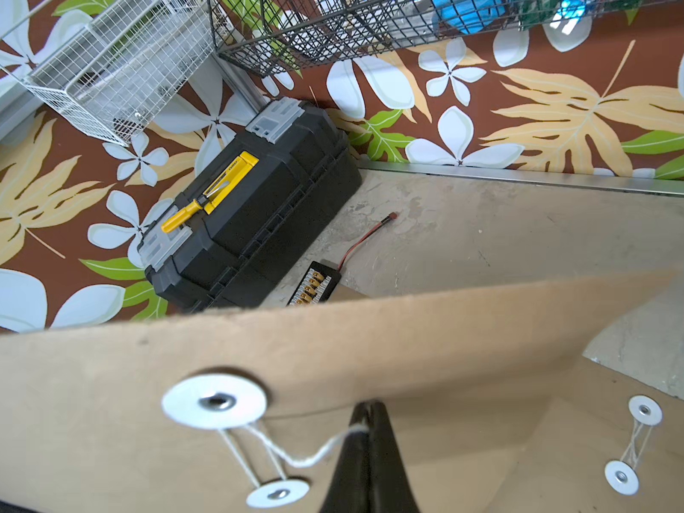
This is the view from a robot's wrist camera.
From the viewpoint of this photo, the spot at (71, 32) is 0.490 m away.
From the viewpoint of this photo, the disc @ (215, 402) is 0.080 m away.
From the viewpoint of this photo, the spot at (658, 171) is 0.358 m away.
